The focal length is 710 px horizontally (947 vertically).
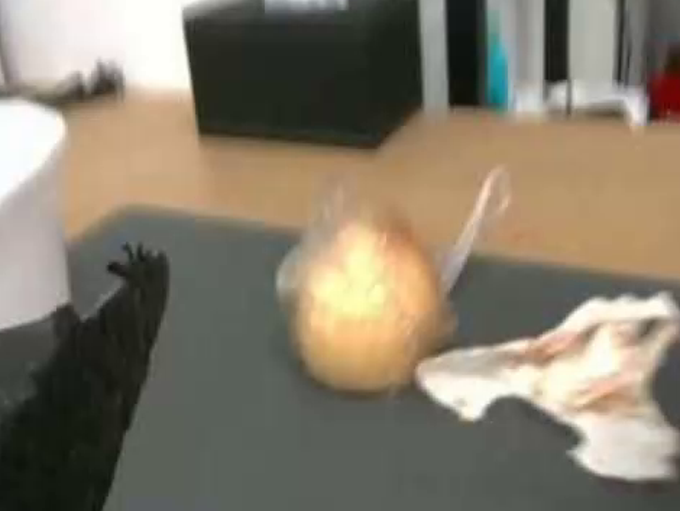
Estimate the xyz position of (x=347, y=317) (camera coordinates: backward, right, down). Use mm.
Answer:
(-351, 5, 23)

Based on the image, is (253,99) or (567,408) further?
(253,99)

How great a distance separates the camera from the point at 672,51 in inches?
102.99

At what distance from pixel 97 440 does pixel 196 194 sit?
52.1 cm

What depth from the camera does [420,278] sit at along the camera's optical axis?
36.6 cm

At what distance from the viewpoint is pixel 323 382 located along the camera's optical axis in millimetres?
372

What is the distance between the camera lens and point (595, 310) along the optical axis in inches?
13.87

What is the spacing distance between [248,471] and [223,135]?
432 mm

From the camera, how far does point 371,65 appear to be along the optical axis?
0.633 m

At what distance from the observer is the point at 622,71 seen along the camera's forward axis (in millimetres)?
1697

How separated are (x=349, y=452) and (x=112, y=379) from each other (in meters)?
0.235

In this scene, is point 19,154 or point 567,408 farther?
point 19,154

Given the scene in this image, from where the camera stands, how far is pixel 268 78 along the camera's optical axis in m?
0.677

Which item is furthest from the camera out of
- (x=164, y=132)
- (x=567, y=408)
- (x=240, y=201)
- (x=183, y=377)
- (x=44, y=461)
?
(x=164, y=132)

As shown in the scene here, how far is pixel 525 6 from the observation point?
4.529 feet

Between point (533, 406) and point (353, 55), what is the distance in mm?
355

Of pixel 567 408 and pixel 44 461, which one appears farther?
pixel 567 408

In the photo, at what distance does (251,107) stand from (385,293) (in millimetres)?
381

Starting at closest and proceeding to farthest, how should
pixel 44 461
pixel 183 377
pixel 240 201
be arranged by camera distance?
1. pixel 44 461
2. pixel 183 377
3. pixel 240 201

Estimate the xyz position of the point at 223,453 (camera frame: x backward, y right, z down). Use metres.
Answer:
(-0.347, -0.056, 0.072)

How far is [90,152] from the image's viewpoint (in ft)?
2.432

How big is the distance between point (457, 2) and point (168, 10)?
1.150ft

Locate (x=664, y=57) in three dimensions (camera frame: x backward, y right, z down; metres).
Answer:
(-2.628, 1.267, -0.583)
